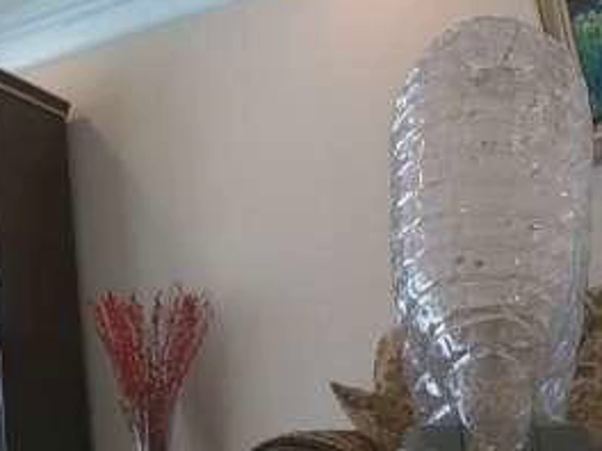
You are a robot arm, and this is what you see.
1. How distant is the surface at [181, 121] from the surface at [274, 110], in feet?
About 1.2 ft
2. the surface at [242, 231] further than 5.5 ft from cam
Yes
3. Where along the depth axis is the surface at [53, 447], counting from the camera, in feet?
About 10.1 ft
